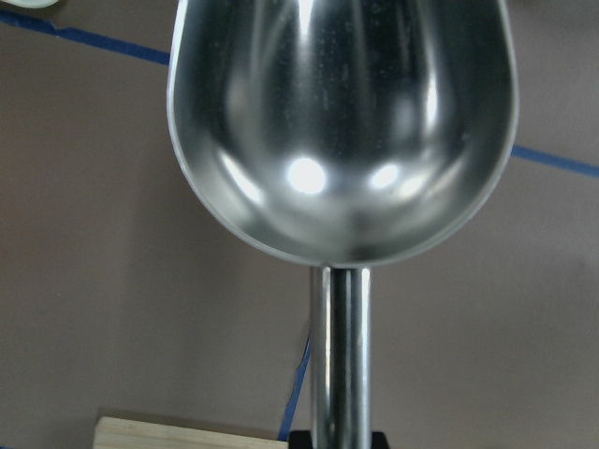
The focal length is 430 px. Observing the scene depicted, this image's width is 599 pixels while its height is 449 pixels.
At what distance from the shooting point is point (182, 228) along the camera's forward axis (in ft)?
1.261

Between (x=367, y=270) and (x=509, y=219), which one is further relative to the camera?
(x=509, y=219)

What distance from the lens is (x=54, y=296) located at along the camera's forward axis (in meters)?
0.389

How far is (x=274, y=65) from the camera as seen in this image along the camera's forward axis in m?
0.140

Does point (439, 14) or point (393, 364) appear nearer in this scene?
point (439, 14)

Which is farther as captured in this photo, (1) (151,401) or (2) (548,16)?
(1) (151,401)

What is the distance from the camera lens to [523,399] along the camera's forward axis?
0.456 m

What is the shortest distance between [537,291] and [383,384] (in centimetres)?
17.9

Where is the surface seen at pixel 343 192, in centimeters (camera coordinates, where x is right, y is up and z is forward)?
(1.3, 1.0, 13.8)

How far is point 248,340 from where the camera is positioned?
415 millimetres

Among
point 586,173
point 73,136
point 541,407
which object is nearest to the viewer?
point 73,136

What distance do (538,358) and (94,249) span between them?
0.448 meters

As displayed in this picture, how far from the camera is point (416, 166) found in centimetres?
14.0

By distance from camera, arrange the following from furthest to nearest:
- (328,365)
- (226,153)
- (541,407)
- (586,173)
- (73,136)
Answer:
(541,407)
(586,173)
(73,136)
(226,153)
(328,365)

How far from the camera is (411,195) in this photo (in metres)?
0.138

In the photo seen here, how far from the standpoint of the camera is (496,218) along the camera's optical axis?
0.406 m

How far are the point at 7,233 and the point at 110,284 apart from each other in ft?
0.315

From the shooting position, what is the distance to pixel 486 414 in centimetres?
45.7

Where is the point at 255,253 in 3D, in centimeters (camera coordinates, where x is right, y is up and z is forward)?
(-4.1, -2.7, 39.6)

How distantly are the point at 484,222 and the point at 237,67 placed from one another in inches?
13.13

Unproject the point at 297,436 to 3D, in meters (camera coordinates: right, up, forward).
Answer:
(-0.001, -0.062, 0.126)

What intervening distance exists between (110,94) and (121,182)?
0.240ft

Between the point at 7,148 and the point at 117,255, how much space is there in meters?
0.124
